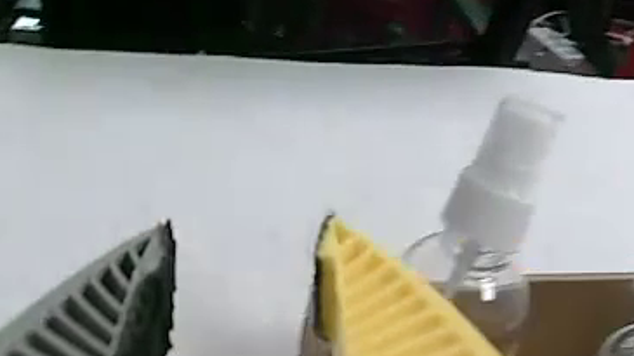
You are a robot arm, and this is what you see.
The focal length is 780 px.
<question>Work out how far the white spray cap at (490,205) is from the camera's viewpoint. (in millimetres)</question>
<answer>224</answer>
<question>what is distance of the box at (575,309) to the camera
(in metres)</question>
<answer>0.309</answer>
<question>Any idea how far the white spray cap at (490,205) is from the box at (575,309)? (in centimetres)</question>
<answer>11.8</answer>
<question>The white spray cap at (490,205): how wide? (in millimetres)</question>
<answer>19</answer>
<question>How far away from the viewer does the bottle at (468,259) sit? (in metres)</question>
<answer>0.230</answer>
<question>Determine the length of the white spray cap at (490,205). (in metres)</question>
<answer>0.042</answer>
